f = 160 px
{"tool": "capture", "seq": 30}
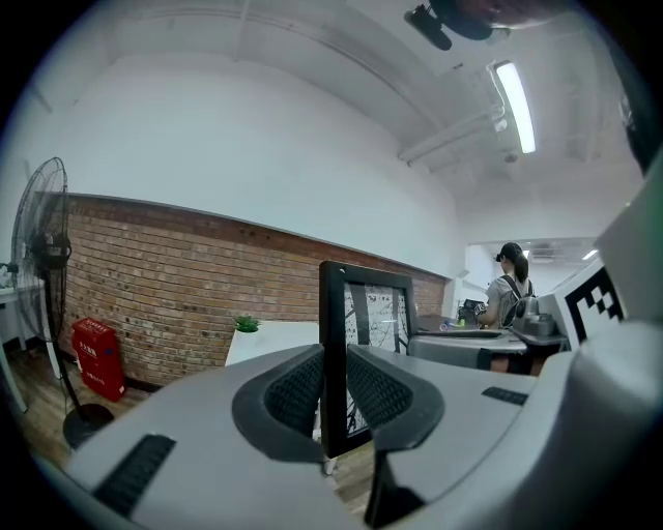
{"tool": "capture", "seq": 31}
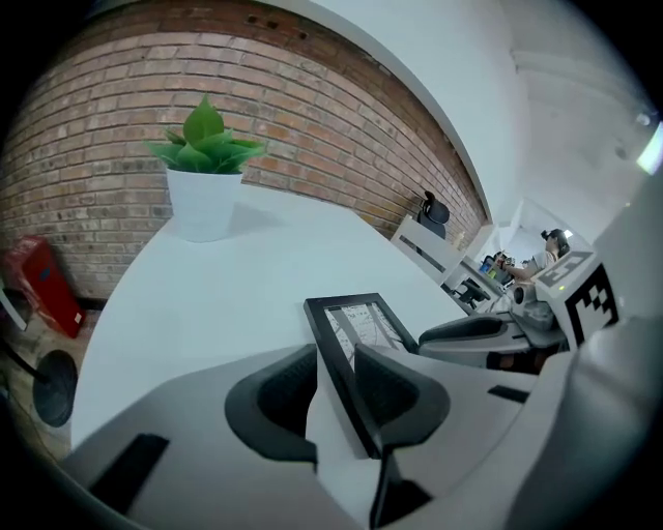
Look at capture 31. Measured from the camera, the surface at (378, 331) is 166 mm away.
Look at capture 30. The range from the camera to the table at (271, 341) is 787 mm.
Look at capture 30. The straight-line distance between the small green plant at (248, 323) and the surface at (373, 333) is 694 mm.
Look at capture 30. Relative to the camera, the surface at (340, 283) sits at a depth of 121 mm.
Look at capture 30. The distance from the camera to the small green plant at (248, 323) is 636 mm.
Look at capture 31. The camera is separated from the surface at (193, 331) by 104 mm.
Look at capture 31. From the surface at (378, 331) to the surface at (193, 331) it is 185 mm.
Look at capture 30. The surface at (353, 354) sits 100 mm from the camera.
